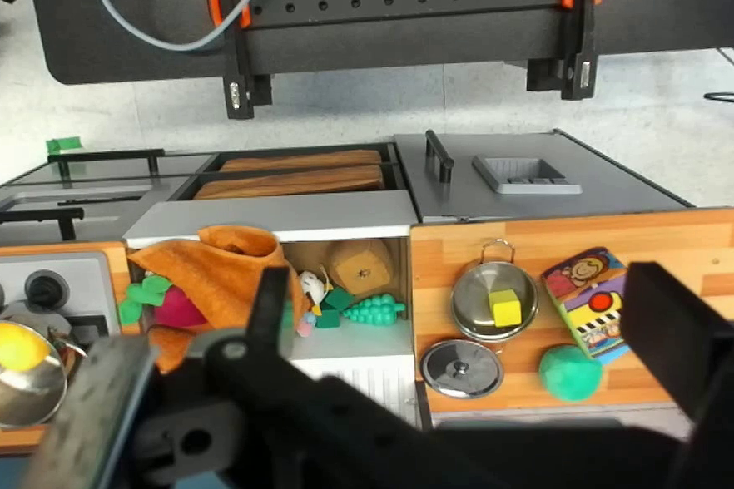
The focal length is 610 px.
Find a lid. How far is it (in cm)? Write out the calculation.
Location: (459, 363)
Opposite edges: (420, 368), (503, 368)
Size in the image = 503 - 420 = 83 px
Physical size ≈ 9.8 cm
Distance = focal length × physical size / size in the image = 610 × 9.8 / 83 = 72.0 cm
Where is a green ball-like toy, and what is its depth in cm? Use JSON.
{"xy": [571, 372], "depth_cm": 68.7}
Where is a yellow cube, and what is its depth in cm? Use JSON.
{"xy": [504, 302], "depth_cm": 69.7}
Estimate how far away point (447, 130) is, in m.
1.281
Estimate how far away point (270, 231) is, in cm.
72.0
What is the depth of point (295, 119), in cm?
126.5
